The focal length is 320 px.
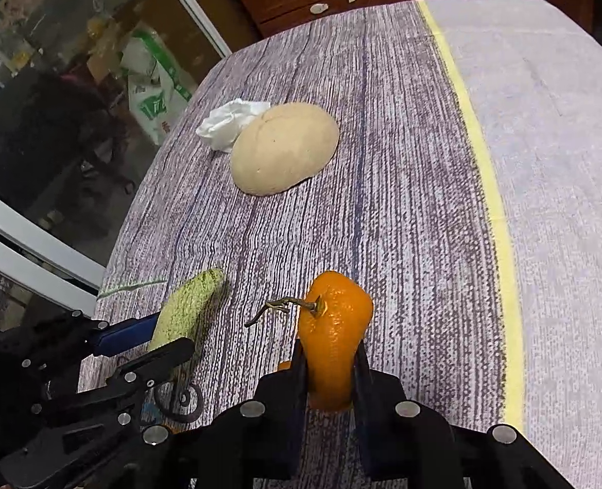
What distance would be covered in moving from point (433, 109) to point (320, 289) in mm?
196

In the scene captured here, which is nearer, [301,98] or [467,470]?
[467,470]

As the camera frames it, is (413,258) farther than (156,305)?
No

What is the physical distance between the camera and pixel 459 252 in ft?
0.528

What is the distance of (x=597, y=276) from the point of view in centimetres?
11.5

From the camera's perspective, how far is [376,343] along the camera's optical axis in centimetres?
15.8

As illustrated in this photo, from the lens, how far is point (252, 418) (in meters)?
0.071

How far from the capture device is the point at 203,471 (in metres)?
0.052

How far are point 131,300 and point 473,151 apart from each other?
0.314 m

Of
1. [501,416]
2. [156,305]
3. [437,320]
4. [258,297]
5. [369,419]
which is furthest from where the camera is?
[156,305]

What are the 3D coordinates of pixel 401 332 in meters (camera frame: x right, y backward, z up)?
(0.052, -0.155, -0.046)

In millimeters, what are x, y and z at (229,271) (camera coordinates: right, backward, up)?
(-53, -230, -19)

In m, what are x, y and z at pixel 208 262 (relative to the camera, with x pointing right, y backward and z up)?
(-0.074, -0.244, -0.013)

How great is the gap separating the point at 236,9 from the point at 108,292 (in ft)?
4.579

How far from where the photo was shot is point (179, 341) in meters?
0.172

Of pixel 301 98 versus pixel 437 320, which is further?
pixel 301 98

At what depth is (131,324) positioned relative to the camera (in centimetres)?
18.3

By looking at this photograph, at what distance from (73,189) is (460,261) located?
1853 millimetres

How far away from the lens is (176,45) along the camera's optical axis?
905 millimetres

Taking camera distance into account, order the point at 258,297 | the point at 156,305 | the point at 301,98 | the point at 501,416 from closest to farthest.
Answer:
the point at 501,416
the point at 258,297
the point at 156,305
the point at 301,98

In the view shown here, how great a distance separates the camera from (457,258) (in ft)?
0.526

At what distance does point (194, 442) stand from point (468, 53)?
1.182 feet

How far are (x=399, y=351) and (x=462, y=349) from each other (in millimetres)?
33
